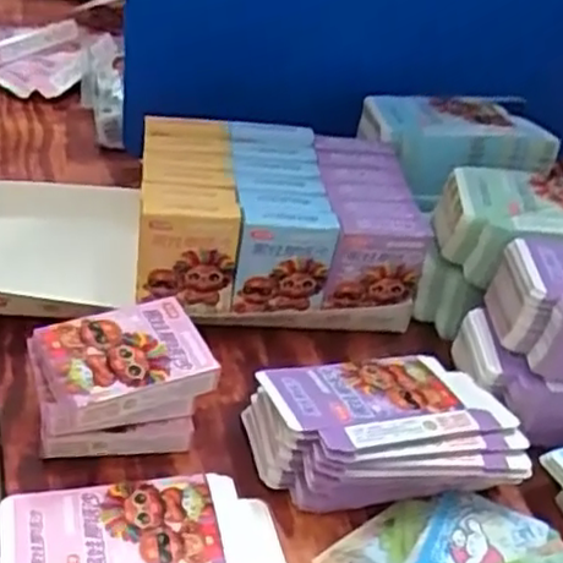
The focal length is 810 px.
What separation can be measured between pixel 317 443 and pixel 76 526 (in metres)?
0.14

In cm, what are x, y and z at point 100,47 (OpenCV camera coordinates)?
(-18.5, -24.0, 84.7)

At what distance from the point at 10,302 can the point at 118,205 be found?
147 millimetres

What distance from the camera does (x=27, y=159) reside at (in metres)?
0.74

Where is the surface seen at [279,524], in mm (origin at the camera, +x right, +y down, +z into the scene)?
(-1, 144, 477)

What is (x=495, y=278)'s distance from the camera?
0.57m

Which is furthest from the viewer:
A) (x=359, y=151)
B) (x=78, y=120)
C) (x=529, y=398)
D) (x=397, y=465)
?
(x=78, y=120)

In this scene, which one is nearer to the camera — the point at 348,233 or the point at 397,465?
the point at 397,465

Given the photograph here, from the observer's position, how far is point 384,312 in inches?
24.04

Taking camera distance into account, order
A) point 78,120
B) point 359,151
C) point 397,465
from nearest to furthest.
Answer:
point 397,465 < point 359,151 < point 78,120

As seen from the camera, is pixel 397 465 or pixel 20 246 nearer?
pixel 397 465

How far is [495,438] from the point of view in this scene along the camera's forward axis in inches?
19.38

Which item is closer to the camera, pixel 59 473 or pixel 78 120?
pixel 59 473

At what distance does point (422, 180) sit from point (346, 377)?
24.6 centimetres

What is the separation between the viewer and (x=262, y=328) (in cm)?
60.0

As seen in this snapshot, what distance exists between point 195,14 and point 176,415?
0.999ft

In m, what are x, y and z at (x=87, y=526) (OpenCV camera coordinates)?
(-0.109, 0.138, 0.447)

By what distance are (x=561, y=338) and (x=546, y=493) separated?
0.331 feet

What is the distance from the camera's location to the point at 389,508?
1.610 ft

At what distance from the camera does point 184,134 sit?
620 millimetres

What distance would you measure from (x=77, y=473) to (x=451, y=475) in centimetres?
22.3

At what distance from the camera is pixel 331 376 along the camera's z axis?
1.696 ft

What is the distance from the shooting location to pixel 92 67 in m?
0.85
